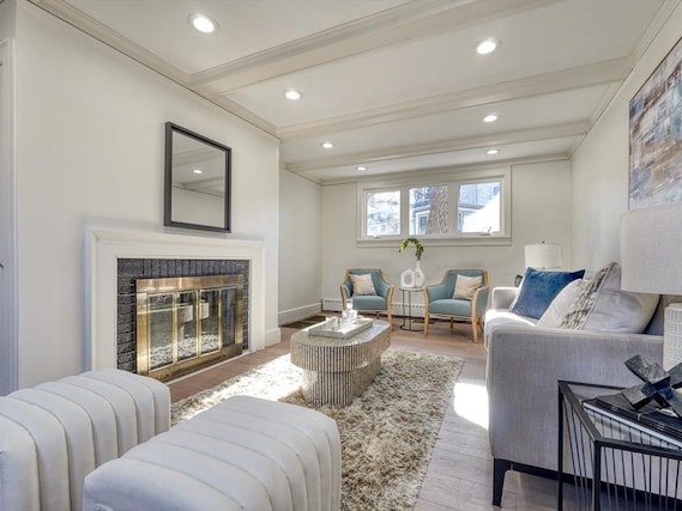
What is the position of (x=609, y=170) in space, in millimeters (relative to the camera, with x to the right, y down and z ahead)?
(2398, -759, 2872)

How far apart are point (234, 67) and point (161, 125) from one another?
742 mm

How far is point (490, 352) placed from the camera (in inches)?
53.5

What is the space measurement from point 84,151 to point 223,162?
1.15 metres

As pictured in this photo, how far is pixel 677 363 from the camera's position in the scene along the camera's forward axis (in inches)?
35.3

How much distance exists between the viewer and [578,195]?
4024 millimetres

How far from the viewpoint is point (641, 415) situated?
0.87m

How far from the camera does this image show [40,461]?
3.27 feet

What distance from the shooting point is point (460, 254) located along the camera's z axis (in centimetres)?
502

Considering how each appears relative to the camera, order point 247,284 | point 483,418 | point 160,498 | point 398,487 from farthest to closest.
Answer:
point 247,284
point 483,418
point 398,487
point 160,498

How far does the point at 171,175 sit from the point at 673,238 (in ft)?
9.63

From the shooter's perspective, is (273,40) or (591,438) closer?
(591,438)

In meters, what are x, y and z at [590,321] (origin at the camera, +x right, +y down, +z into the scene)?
(1.09, 0.29, 1.41)

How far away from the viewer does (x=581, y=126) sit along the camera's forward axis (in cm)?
352

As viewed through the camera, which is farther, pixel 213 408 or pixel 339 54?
pixel 339 54

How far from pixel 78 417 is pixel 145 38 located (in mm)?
2419

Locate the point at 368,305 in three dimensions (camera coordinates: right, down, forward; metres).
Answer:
(0.38, 0.69, 4.43)

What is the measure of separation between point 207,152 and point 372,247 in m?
3.29

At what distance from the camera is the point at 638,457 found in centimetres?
113

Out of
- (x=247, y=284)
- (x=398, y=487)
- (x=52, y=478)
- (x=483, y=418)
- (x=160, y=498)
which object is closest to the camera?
(x=160, y=498)

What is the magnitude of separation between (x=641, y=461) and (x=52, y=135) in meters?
3.25

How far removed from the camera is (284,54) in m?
2.36

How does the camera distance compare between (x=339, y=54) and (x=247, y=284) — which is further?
(x=247, y=284)
